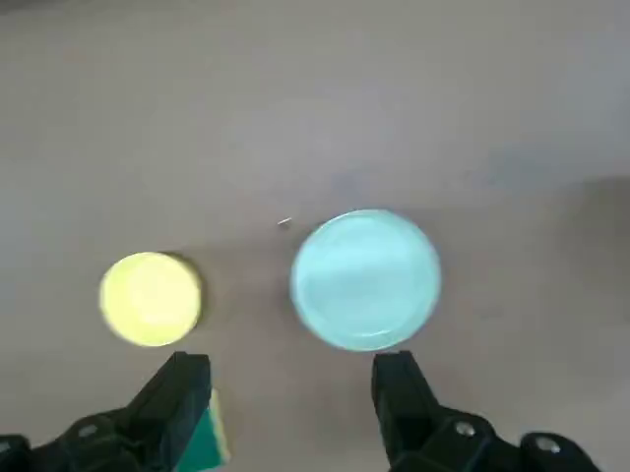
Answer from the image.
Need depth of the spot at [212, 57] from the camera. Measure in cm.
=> 46.2
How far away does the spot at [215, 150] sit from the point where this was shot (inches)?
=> 18.8
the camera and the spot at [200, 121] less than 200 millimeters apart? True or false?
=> False
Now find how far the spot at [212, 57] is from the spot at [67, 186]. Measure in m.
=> 0.248
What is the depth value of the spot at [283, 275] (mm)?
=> 500
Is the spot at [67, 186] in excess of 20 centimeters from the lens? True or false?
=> True
